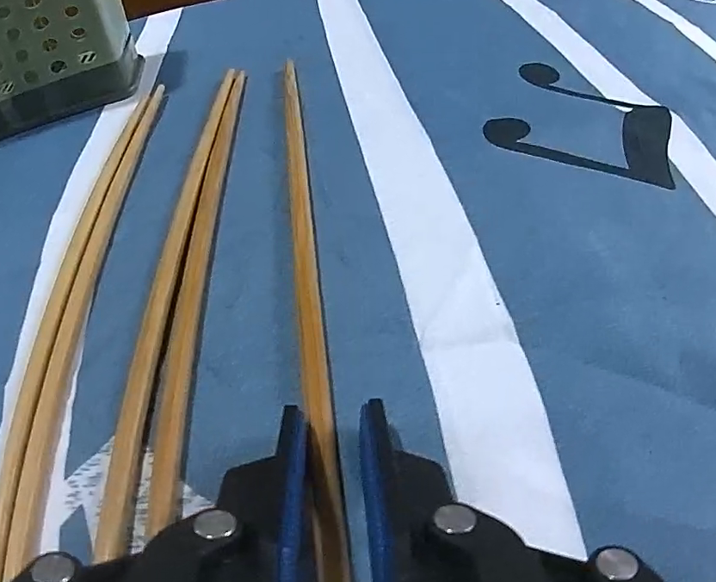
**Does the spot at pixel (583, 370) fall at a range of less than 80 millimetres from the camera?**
No.

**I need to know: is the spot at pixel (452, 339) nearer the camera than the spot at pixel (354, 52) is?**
Yes.

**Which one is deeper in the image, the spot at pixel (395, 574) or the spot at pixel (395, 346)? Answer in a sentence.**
The spot at pixel (395, 346) is farther.

